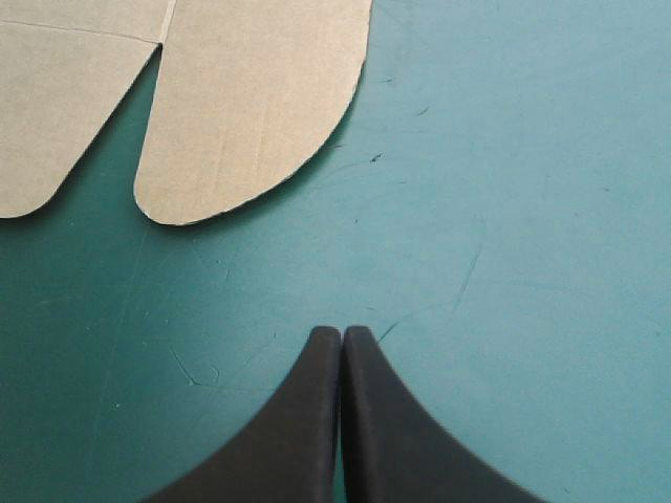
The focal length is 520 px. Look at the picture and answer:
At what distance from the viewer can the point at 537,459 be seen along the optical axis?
0.191 meters

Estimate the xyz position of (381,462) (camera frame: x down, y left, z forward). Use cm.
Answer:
(3.1, -0.6, 6.8)

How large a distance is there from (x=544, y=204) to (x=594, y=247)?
1.02 inches

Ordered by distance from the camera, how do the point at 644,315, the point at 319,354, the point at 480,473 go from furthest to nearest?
the point at 644,315
the point at 319,354
the point at 480,473

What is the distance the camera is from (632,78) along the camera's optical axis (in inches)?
9.44

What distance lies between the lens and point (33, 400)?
0.196m

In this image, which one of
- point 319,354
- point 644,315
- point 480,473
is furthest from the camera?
point 644,315

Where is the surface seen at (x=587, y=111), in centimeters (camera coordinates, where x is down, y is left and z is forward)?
(-5.2, -11.4, 23.5)

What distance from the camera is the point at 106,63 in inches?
9.41

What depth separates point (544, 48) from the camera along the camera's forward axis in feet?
0.801

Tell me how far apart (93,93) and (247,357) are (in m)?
0.137

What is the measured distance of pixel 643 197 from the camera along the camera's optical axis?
221 mm

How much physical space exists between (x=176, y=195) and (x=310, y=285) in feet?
0.230

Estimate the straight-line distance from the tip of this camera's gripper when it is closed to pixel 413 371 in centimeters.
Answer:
8.6

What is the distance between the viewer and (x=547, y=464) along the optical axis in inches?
7.47

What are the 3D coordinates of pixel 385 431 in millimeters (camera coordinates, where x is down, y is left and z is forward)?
(30, -8, 77)

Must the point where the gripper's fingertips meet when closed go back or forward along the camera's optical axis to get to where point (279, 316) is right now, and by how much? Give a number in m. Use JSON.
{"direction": "forward", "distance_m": 0.083}

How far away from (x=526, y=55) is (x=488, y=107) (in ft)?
0.112

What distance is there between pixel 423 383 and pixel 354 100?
12.6cm

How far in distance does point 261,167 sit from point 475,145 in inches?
3.74

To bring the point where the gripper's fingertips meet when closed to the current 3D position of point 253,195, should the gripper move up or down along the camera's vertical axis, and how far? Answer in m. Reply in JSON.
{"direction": "up", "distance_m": 0.046}

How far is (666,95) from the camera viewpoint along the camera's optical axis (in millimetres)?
236

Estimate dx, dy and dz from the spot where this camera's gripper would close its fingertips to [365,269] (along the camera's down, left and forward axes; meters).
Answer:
(-0.015, -0.011, 0.089)

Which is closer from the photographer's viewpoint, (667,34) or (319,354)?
(319,354)

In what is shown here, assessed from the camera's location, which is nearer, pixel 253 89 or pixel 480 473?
pixel 480 473

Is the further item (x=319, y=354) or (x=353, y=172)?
(x=353, y=172)

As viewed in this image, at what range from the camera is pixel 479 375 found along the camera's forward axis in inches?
7.87
